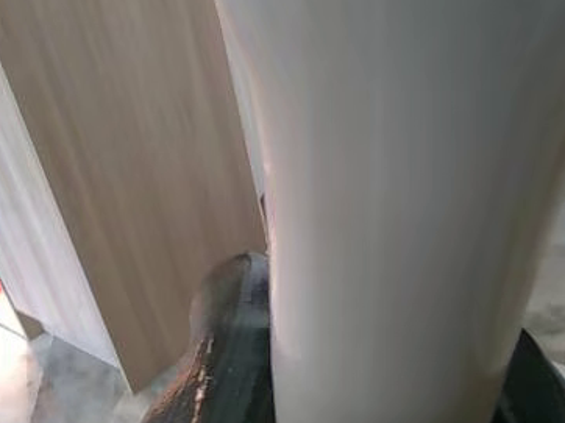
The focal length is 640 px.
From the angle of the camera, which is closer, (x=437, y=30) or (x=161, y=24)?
(x=437, y=30)

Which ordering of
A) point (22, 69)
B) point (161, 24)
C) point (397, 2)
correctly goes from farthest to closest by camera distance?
1. point (161, 24)
2. point (22, 69)
3. point (397, 2)

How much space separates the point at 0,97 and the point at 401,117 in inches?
41.79

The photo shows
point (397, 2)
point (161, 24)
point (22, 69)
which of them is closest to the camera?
point (397, 2)

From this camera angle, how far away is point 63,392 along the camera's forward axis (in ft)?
4.215

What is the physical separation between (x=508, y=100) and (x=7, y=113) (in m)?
1.072

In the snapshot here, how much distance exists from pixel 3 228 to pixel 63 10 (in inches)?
17.99

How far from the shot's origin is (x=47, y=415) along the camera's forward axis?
123.1cm

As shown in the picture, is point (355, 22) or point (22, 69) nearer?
point (355, 22)

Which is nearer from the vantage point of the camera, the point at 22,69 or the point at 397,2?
the point at 397,2

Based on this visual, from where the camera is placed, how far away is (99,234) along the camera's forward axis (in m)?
1.127

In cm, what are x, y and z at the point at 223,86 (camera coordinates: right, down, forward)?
(-11.7, -25.0, 130.6)

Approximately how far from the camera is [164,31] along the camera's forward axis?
1.179m

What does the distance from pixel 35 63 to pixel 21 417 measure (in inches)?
27.33

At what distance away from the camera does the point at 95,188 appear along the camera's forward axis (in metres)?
1.110

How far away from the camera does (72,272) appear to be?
1144 mm

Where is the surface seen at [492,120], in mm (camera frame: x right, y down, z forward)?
(18, -8, 55)

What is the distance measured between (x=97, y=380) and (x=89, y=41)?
2.212 ft

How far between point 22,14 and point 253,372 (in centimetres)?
104.4

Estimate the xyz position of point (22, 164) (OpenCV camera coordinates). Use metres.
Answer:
(-0.429, -0.076, 1.066)

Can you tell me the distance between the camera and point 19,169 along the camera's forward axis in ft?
3.541

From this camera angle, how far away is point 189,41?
1.225 metres

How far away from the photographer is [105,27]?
3.568ft
